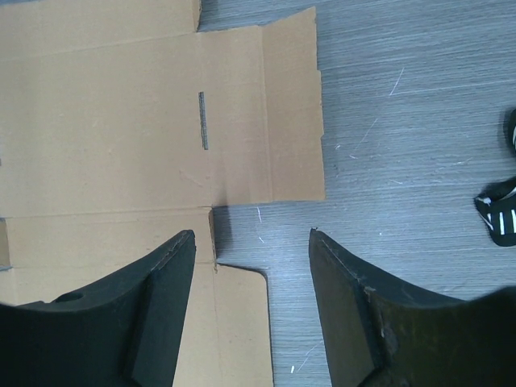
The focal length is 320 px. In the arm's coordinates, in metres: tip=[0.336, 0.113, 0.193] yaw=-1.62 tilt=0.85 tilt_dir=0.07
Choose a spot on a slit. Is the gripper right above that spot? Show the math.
Slit: at (201, 94)
Spot straight below the gripper: (277, 208)
Error right in the image ≈ -0.077 m
Error up in the image ≈ 0.119 m
Image right, in the arm's axes = (cos(yaw), sin(yaw)) = (cos(-1.62), sin(-1.62)) = (-0.049, -0.999)
Image up, in the arm's axes = (-sin(yaw), cos(yaw)) = (0.999, -0.049)
Move = error right × image right + error up × image up = -0.077 × (-0.049, -0.999) + 0.119 × (0.999, -0.049) = (0.123, 0.071) m
Goal = tip + move = (0.336, 0.113) + (0.123, 0.071) = (0.459, 0.184) m
Length of the move = √(0.123² + 0.071²) = 0.142 m
Lined up (within 0.02 m)? 0.142 ≥ 0.02, so no
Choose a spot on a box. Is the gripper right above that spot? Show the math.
Box: at (142, 121)
Spot straight below the gripper: (277, 208)
Error right in the image ≈ -0.145 m
Error up in the image ≈ 0.094 m
Image right, in the arm's axes = (cos(yaw), sin(yaw)) = (cos(-1.62), sin(-1.62)) = (-0.049, -0.999)
Image up, in the arm's axes = (-sin(yaw), cos(yaw)) = (0.999, -0.049)
Move = error right × image right + error up × image up = -0.145 × (-0.049, -0.999) + 0.094 × (0.999, -0.049) = (0.101, 0.140) m
Goal = tip + move = (0.336, 0.113) + (0.101, 0.140) = (0.437, 0.253) m
Length of the move = √(0.101² + 0.140²) = 0.173 m
Lined up (within 0.02 m)? 0.173 ≥ 0.02, so no
